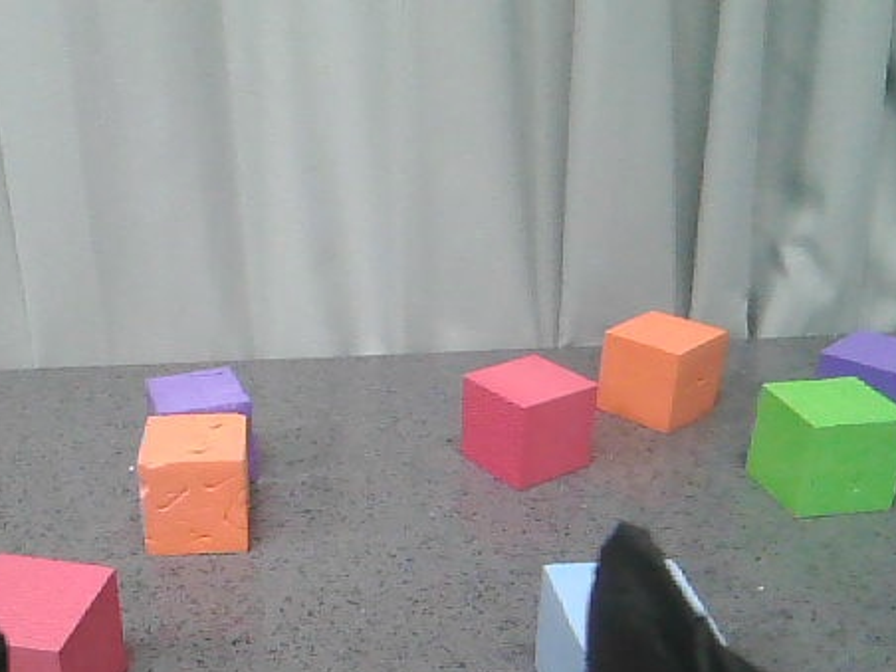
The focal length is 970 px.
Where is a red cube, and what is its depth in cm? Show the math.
Position in the image: (526, 407)
Edge pixels: (464, 422), (593, 422)
Span in the image = 593 - 464 = 129 px
Actual span ≈ 8.2 cm
Distance from the camera = focal length × actual span / span in the image = 970 × 8.2 / 129 = 61.7 cm
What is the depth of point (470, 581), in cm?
53.7
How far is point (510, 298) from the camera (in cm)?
81.2
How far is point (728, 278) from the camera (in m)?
0.807
